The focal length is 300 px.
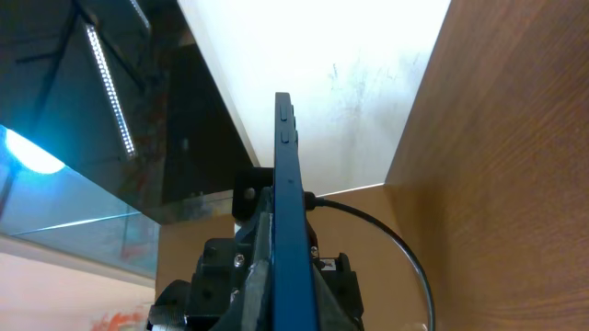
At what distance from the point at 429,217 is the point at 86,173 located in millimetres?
778

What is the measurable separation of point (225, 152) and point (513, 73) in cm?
53.9

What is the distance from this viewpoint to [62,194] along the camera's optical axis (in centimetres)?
81.6

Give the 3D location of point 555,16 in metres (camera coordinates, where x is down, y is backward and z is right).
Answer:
(-0.139, -0.278, 0.247)

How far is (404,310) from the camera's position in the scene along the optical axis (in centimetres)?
78.0

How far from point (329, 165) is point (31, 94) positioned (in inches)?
24.89

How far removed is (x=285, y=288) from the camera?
2.88 inches

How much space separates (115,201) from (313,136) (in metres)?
0.634

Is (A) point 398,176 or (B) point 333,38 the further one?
(A) point 398,176

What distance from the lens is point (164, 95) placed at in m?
0.512

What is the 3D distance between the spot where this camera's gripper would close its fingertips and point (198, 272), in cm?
11.5

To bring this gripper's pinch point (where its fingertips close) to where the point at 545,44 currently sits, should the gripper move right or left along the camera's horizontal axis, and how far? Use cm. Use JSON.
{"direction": "right", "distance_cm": 25.1}

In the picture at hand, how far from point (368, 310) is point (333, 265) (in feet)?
2.268

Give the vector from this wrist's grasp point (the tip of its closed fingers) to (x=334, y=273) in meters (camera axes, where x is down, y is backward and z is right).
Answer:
(0.038, -0.103, 0.029)

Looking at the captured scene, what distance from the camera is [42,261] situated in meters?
1.034

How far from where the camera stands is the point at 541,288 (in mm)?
351

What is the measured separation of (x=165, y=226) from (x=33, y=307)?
3.420 ft

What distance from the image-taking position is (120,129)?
570mm

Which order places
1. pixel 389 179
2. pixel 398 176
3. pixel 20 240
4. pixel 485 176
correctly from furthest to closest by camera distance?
pixel 20 240 → pixel 389 179 → pixel 398 176 → pixel 485 176

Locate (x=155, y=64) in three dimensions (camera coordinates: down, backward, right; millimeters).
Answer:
(-154, -458, -211)

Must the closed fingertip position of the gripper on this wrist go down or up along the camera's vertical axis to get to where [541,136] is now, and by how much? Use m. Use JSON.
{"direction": "up", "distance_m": 0.065}

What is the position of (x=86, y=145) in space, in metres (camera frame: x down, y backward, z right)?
(-0.038, -0.600, -0.416)

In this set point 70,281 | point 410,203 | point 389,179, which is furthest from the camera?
point 70,281

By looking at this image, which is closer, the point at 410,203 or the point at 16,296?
the point at 410,203

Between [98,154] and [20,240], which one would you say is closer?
[98,154]

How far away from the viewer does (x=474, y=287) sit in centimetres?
50.4

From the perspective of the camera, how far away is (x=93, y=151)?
61.7 centimetres
